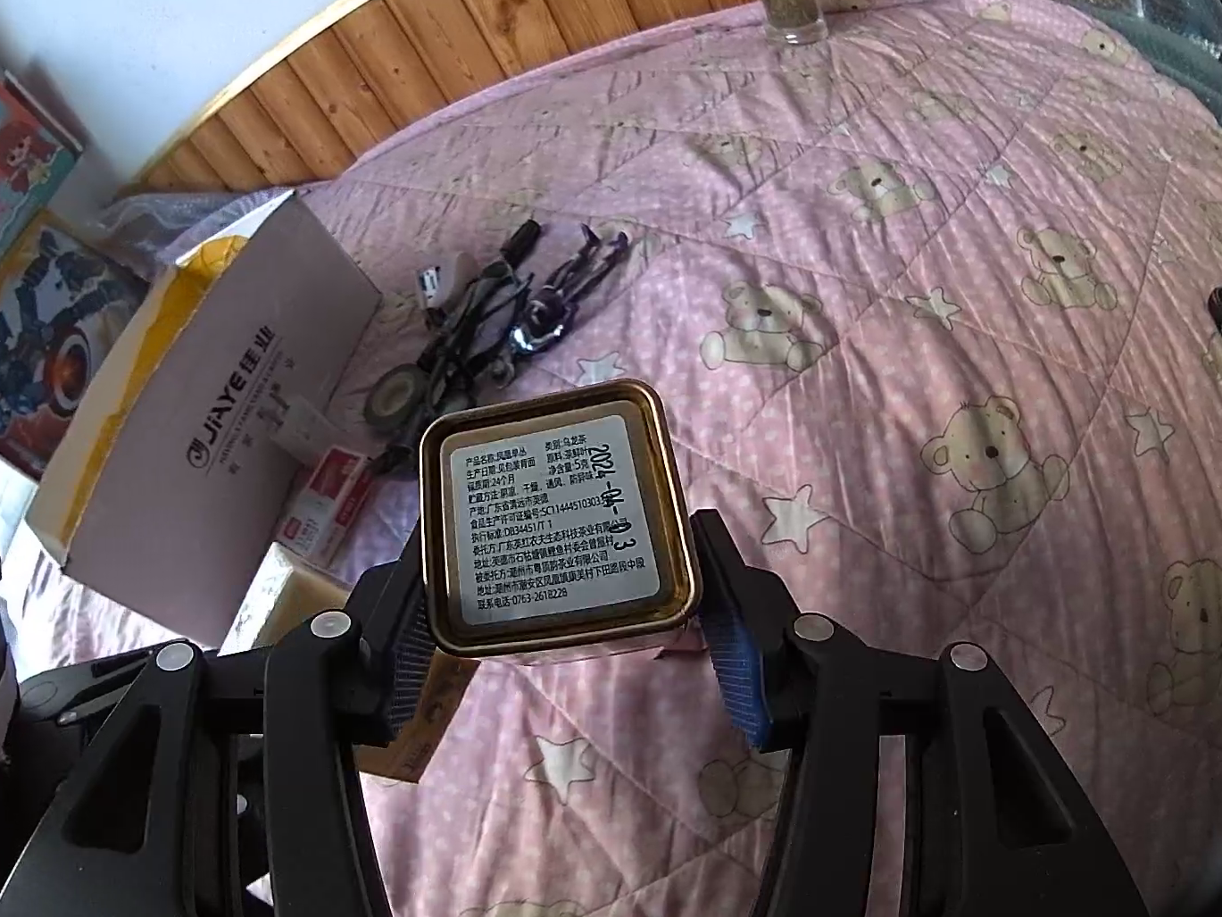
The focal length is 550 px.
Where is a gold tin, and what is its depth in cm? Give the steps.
Location: (561, 518)
Endpoints: (421, 551), (684, 499)
Size in pixels = √((684 - 421)² + (551 - 499)²) = 268 px
Physical size ≈ 4.8 cm
Depth = focal length · physical size / size in pixels = 550 · 4.8 / 268 = 9.9 cm
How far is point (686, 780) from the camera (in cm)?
14.7
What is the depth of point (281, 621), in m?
0.12
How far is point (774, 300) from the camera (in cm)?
26.2
